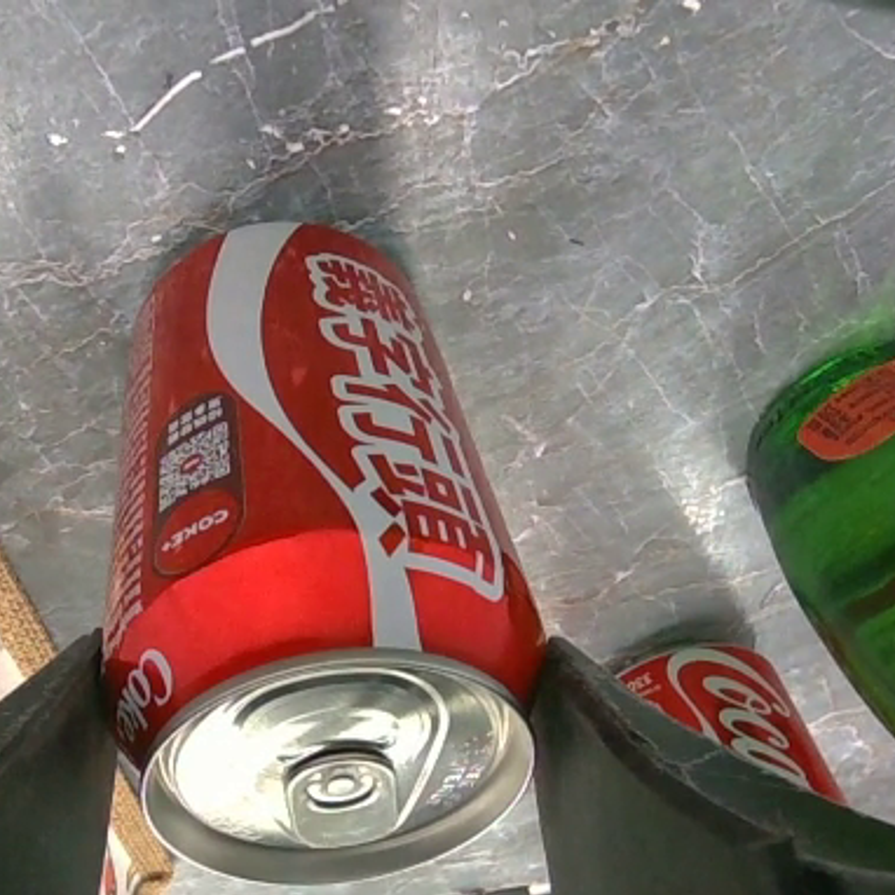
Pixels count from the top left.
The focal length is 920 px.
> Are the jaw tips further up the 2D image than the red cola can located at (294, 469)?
No.
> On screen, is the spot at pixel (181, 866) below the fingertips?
Yes.
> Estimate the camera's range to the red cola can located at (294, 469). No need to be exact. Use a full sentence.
The distance from the camera to the red cola can located at (294, 469) comes out to 0.12 metres.
